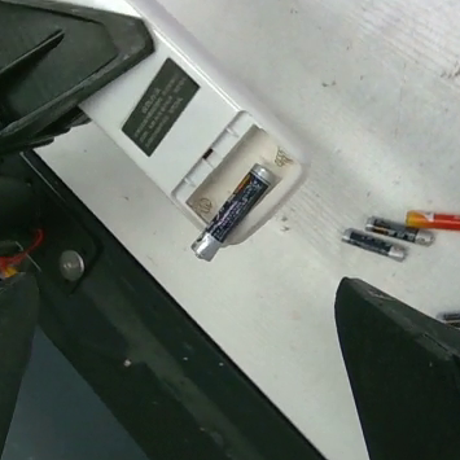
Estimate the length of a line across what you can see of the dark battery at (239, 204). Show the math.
Physical size ≈ 4.3 cm
Opposite edges: (196, 254), (269, 170)
Size in the image = √((269 − 196)² + (254 − 170)²) = 111 px
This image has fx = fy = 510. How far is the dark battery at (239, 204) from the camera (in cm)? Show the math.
Distance from the camera = focal length × physical size / size in the image = 510 × 4.3 / 111 = 19.8 cm
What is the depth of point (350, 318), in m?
0.13
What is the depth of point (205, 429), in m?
0.44
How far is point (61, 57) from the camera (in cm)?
20.0
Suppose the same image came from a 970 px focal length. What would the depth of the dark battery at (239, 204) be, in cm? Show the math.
Distance from the camera = focal length × physical size / size in the image = 970 × 4.3 / 111 = 37.6 cm
